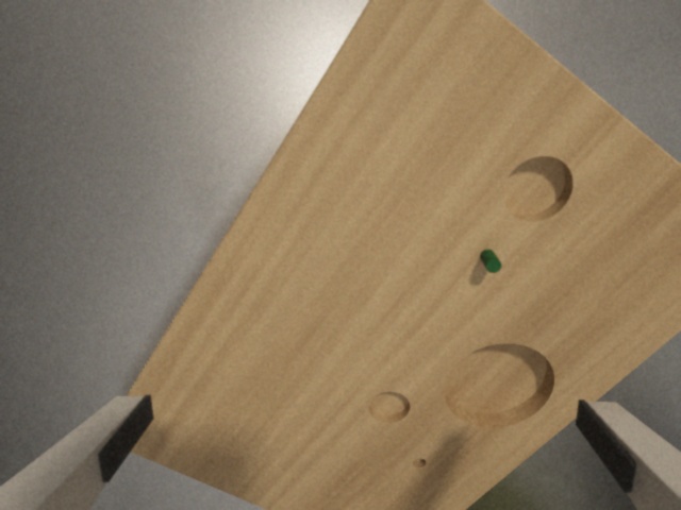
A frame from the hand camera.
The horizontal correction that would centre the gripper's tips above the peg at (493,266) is 4.4 cm.
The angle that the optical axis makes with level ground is 64 deg.
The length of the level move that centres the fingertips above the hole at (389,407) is 4.4 cm.
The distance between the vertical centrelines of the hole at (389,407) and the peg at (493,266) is 6.6 cm.
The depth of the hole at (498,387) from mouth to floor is 0.7 cm.
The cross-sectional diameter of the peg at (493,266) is 0.5 cm.
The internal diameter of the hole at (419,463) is 0.5 cm.
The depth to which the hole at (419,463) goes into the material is 0.3 cm.
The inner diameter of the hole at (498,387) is 3.8 cm.
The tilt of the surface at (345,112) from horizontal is 0 deg.
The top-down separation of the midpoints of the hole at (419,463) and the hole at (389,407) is 3.1 cm.
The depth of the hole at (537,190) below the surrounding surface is 0.5 cm.
